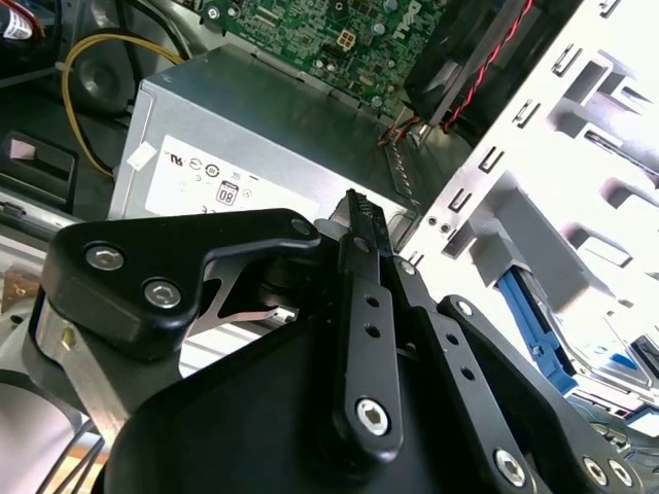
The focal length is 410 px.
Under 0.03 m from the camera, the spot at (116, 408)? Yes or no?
no

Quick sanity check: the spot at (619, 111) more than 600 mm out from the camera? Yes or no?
no

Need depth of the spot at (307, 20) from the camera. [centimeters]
Somewhere near 28.1 cm.

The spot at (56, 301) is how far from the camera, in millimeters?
Maybe 72 mm.

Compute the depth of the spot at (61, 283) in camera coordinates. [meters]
0.070 m or so.

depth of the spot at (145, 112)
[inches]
It's roughly 7.1 in from the lens.

